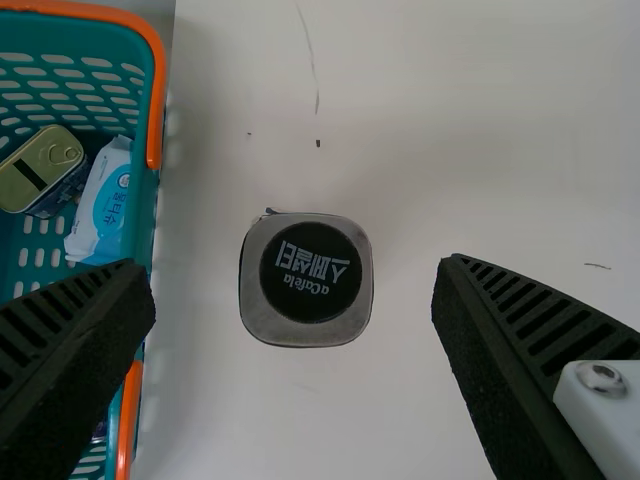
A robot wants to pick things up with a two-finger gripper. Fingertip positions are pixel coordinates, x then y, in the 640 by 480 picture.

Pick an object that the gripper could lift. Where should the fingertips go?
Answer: [[217, 283], [391, 284]]

